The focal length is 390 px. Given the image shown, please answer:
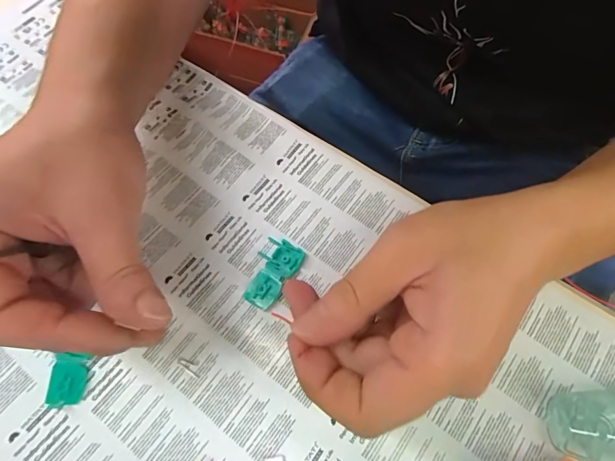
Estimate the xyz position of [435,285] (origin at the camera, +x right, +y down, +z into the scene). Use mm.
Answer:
(51, 22, 147)

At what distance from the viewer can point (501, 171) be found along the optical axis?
32.8 centimetres

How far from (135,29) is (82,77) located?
55 mm

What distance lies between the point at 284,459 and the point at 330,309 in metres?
0.10

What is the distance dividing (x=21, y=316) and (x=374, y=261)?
0.14 meters

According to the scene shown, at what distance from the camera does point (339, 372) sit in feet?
0.52

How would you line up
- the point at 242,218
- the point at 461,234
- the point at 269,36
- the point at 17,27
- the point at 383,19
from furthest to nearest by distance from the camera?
1. the point at 269,36
2. the point at 17,27
3. the point at 383,19
4. the point at 242,218
5. the point at 461,234

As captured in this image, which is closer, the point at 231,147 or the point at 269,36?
the point at 231,147

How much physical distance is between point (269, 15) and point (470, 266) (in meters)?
1.20

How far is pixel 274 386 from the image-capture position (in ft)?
0.73

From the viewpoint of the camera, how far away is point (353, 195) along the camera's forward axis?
257mm

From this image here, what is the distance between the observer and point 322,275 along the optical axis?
0.24 m

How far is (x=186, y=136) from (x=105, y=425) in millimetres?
185

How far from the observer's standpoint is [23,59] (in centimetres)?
33.5

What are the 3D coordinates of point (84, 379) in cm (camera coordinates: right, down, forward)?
(-12.1, 8.2, 23.4)

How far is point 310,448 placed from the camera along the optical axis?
0.683 feet

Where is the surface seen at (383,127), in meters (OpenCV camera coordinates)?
(0.077, -0.103, 0.374)

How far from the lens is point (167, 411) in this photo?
225 millimetres

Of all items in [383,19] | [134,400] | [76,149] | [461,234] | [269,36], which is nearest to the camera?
[461,234]

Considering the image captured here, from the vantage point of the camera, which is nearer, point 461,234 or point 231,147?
point 461,234

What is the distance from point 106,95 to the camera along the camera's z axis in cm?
20.1

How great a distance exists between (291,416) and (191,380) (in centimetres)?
6.0
